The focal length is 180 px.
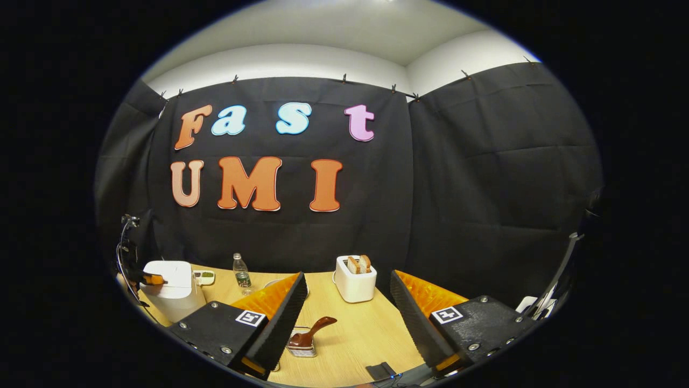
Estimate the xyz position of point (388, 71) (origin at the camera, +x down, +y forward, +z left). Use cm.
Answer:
(-161.4, 140.5, -47.8)

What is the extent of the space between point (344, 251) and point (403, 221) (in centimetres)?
42.6

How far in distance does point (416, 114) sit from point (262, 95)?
1.029 m

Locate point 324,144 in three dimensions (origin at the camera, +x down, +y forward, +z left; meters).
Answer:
(-0.336, 0.904, 0.123)

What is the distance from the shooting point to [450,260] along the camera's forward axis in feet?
2.376

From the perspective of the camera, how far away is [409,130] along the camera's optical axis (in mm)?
1034

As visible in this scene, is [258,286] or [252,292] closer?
[252,292]

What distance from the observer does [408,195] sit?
104.6 cm

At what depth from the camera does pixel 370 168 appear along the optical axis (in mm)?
986

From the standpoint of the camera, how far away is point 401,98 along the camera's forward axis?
1.029m

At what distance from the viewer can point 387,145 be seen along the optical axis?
100.7 cm

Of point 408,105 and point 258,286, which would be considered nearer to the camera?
point 258,286

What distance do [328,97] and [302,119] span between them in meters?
0.242

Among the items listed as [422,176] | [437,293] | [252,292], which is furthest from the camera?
[422,176]

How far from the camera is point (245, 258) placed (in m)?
0.811

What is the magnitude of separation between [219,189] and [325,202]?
0.605m

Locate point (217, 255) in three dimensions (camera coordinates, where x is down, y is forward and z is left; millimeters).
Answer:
(387, 759, 772)

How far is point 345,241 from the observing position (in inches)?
38.19

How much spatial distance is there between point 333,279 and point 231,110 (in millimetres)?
1218

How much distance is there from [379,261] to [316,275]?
1.418 feet

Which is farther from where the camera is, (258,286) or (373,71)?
(373,71)

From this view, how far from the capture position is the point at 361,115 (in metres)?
0.950

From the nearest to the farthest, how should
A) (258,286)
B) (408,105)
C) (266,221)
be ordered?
(258,286)
(266,221)
(408,105)
